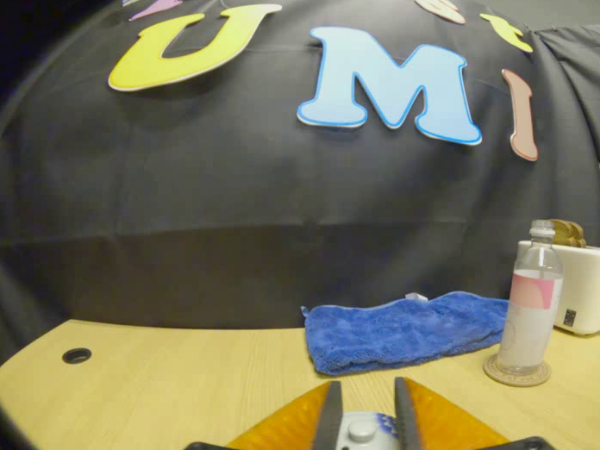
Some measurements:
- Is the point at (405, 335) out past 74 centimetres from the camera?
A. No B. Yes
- A
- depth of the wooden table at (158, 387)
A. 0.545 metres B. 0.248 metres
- B
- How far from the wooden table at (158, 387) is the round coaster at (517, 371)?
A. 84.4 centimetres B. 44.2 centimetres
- B
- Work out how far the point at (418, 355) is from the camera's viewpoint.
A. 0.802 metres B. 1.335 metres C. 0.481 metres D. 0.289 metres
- D
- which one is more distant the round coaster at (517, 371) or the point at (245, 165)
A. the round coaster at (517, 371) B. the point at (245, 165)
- B
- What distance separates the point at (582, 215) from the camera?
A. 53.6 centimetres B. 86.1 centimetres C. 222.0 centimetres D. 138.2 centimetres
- A
